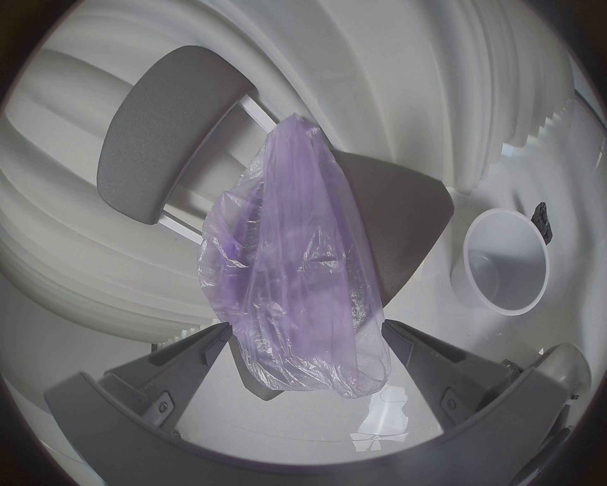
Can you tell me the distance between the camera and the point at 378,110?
280mm

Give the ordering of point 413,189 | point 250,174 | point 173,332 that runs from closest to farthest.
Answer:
point 413,189 → point 250,174 → point 173,332

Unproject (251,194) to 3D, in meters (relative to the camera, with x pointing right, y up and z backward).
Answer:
(-0.093, 0.089, -0.277)

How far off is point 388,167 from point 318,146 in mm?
119

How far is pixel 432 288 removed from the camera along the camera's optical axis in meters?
0.442

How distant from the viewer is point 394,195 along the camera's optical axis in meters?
0.175

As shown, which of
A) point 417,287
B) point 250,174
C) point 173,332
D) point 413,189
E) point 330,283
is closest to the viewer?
point 330,283

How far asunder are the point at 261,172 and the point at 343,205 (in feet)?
0.605

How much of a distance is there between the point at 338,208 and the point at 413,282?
19.24 inches

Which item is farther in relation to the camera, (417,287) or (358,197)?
(417,287)

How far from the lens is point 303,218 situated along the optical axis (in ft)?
0.582

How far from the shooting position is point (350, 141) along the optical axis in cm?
26.9

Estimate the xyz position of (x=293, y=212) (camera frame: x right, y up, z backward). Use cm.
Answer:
(-1.1, 3.6, -18.8)

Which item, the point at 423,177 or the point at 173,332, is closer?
the point at 423,177

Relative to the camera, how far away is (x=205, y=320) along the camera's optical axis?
96.4cm

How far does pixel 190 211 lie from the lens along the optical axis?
0.404 meters

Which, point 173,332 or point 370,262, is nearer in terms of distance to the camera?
point 370,262

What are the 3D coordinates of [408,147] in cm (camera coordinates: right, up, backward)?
(26.7, 24.4, -33.3)

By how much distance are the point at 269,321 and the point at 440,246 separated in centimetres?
61.6

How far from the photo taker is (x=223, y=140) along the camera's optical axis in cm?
35.0

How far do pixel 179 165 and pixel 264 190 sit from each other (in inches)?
8.41

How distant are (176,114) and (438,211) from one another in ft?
1.457

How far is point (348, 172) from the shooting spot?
23.0 centimetres
